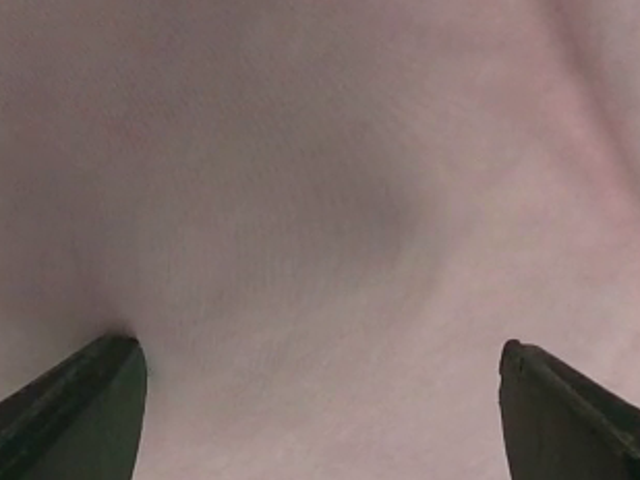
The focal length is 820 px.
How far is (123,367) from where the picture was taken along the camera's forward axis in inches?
5.24

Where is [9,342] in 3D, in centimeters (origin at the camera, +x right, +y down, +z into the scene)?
(-5.4, 1.8, 14.2)

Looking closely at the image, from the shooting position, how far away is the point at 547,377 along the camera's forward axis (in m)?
0.117

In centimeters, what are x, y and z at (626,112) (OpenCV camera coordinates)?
(6.8, -2.8, 18.0)

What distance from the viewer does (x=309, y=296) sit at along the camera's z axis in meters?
0.165

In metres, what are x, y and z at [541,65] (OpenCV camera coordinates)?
(0.046, -0.036, 0.167)

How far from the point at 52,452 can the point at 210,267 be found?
5.9 cm

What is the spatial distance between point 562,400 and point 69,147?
0.086 m

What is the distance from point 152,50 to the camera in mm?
134

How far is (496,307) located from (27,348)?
10.2 cm

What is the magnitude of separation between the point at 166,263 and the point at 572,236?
0.313 feet

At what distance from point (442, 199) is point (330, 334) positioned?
3.7 centimetres

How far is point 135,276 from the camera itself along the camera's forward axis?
0.484ft

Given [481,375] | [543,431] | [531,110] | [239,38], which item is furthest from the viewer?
[481,375]

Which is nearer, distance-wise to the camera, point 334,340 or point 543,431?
point 543,431

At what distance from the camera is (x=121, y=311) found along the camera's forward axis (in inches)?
5.86

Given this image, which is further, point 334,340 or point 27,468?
point 334,340

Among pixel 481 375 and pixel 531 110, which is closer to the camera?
pixel 531 110

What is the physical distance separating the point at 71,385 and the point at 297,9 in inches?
2.88

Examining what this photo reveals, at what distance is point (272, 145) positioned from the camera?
0.149 m

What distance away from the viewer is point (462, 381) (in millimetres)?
191

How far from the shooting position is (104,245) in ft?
0.469

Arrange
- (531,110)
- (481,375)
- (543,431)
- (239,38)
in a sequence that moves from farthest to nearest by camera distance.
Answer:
1. (481,375)
2. (531,110)
3. (239,38)
4. (543,431)
